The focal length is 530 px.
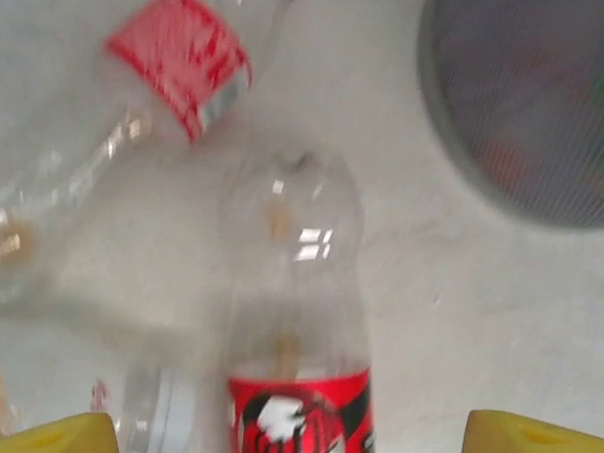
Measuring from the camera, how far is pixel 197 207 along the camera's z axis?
28.2cm

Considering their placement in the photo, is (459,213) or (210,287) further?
(459,213)

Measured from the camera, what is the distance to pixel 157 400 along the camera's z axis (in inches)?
8.75

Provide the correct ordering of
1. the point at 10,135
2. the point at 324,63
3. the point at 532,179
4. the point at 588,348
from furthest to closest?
the point at 588,348, the point at 324,63, the point at 532,179, the point at 10,135

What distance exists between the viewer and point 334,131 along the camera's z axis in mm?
310

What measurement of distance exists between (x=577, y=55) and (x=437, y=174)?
11.2 centimetres

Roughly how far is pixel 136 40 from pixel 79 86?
63mm

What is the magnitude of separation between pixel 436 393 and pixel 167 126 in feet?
0.704

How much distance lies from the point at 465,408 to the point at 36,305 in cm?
24.8

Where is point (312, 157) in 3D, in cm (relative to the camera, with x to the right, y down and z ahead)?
(0.6, -4.0, 30.3)

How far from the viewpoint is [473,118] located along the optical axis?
29.4 centimetres

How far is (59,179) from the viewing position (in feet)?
0.803

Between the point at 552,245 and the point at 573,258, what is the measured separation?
0.019 m

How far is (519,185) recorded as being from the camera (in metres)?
0.296

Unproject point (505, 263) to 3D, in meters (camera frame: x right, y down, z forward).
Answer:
(0.128, 0.024, 0.334)

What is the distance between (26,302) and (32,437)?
20.0 cm

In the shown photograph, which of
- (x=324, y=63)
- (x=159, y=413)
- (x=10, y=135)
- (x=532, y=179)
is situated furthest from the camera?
(x=324, y=63)

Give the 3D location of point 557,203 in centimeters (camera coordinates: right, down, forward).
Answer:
(14.2, -1.2, 29.4)

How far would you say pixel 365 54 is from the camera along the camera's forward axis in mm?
321

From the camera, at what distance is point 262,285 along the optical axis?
0.943 feet

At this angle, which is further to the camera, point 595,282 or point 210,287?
point 595,282

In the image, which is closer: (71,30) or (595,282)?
(71,30)

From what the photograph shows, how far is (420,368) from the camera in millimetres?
310
